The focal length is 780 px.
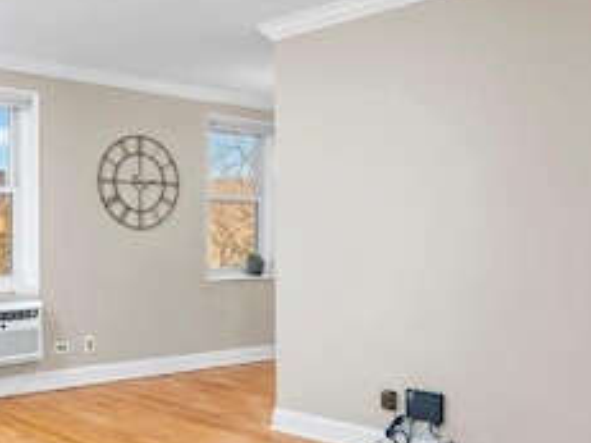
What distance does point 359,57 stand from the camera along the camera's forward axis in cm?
441

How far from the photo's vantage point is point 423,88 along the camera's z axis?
4070 millimetres

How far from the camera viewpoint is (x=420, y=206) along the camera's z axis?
4.07 meters

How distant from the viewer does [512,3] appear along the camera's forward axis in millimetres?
3709

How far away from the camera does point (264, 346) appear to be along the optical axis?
25.0 feet

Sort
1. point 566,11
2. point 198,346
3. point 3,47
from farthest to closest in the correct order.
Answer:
point 198,346, point 3,47, point 566,11

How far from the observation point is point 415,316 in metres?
4.07

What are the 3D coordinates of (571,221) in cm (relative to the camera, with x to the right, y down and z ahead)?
(122, 0, 346)

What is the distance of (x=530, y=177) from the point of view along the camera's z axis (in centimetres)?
361

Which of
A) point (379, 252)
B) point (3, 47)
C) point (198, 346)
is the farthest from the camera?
point (198, 346)

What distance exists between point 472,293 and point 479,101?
3.06 ft

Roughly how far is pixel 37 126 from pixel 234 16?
7.03ft

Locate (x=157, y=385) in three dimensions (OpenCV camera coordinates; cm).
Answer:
(-111, 132, 623)

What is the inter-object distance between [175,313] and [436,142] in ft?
11.8

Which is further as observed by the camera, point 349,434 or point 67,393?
point 67,393

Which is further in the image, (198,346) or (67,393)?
(198,346)

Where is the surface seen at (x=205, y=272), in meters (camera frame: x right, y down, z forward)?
(-0.81, 0.48, 7.14)

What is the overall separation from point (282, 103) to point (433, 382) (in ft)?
6.44

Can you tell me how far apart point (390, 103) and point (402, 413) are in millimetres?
1647

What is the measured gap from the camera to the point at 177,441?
449 cm

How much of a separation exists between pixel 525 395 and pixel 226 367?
396 centimetres

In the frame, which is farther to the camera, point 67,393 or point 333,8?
point 67,393

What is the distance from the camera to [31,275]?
19.9 ft
